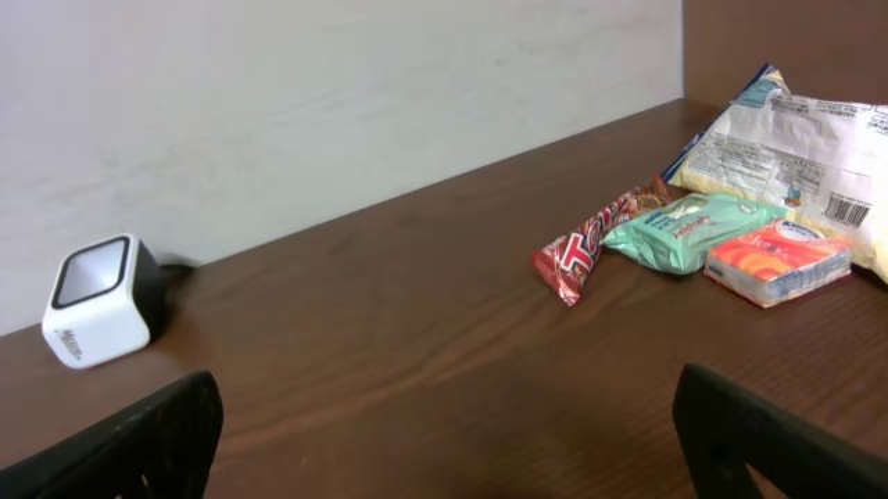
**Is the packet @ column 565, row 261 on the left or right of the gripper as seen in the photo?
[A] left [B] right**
[B] right

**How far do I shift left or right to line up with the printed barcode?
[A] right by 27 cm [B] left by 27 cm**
[A] right by 27 cm

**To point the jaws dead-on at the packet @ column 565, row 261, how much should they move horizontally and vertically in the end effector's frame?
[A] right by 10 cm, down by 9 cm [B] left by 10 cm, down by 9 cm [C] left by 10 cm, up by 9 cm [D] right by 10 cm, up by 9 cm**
[A] right by 10 cm, down by 9 cm

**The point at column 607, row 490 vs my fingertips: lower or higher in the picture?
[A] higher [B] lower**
[B] lower

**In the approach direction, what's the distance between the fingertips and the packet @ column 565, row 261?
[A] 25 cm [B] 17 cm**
[A] 25 cm

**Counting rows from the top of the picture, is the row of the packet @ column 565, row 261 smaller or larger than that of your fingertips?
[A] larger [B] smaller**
[B] smaller

